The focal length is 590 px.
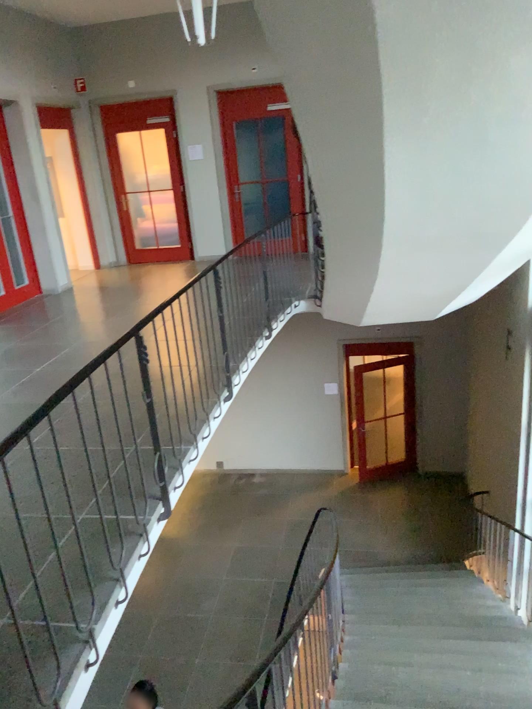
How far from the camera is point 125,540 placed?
2.75 meters

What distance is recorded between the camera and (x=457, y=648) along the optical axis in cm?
455

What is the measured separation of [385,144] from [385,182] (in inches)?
14.2

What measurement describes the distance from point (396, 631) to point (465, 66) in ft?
14.4

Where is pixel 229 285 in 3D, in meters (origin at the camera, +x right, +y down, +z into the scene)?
(-0.26, -0.46, 4.36)

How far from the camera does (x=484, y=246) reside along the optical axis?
3617 millimetres

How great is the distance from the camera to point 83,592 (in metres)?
2.37

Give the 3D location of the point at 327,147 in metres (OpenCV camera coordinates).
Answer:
(0.27, -0.87, 2.57)

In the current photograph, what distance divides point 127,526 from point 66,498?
39.7 inches

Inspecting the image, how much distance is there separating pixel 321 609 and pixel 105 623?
125cm

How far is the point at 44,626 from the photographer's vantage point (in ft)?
7.22

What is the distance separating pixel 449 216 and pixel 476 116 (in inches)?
37.2

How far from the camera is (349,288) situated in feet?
15.7

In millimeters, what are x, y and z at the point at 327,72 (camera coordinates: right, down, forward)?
(217, -959, 2053)

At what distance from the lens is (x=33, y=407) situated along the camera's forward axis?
4262 mm

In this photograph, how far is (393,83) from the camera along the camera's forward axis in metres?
2.01

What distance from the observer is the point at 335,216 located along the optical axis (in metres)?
3.38
